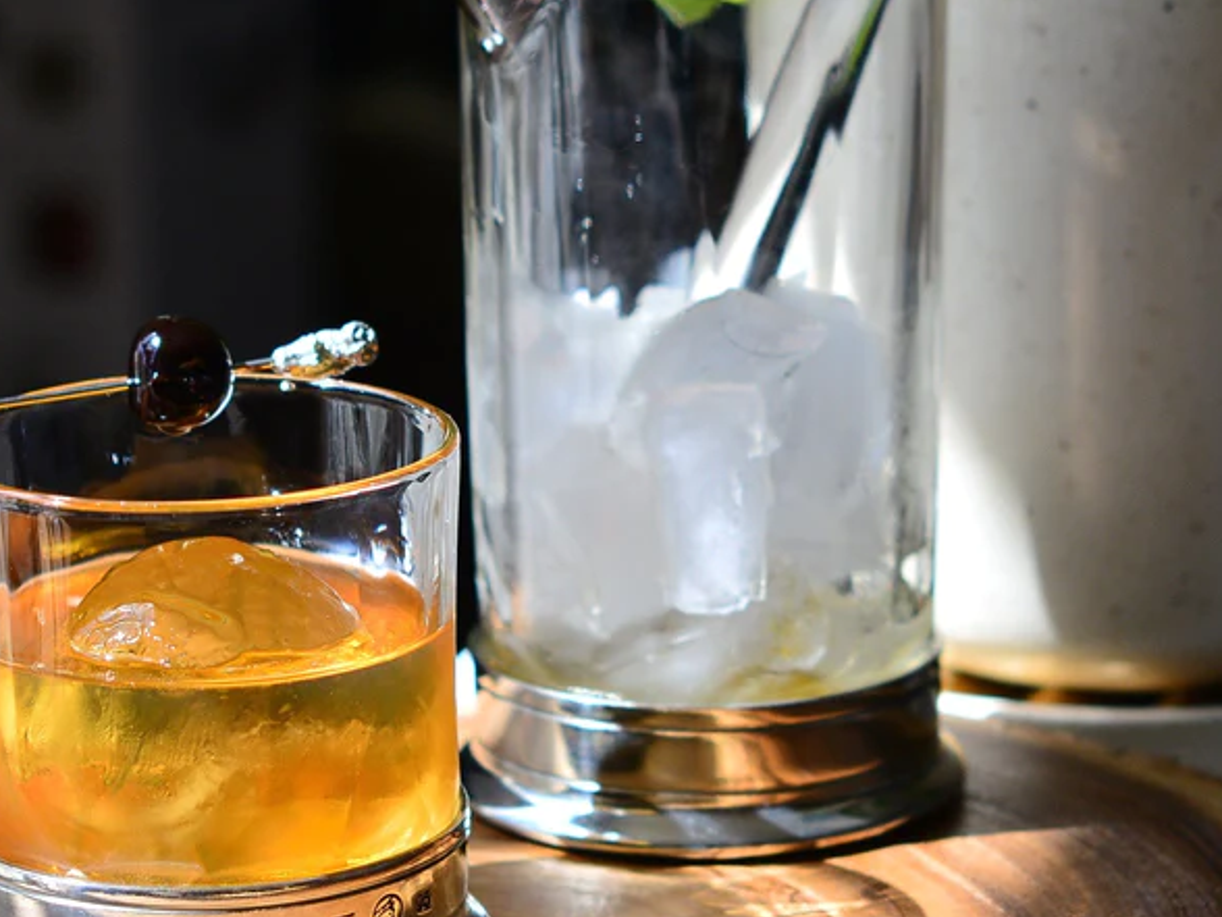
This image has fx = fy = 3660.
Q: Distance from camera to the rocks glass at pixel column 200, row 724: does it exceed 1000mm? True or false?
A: False
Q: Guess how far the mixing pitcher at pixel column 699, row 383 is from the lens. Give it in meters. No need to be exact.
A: 0.66m or so.
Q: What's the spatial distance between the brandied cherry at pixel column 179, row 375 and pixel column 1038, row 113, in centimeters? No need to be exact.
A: The distance is about 22cm.
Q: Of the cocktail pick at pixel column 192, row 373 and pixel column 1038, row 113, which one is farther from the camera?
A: Pixel column 1038, row 113 sits farther back.
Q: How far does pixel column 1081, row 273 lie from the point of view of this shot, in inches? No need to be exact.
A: Roughly 30in from the viewpoint.
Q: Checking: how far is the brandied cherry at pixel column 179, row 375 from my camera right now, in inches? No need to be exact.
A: The depth is 24in.
